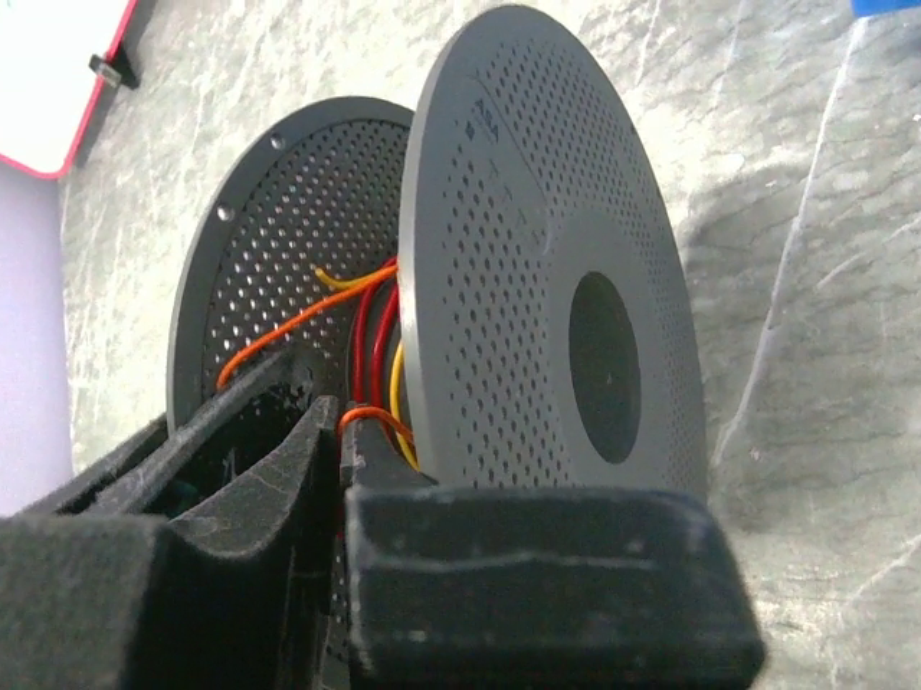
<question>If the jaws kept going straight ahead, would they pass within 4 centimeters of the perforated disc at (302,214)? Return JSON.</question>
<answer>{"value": true}</answer>
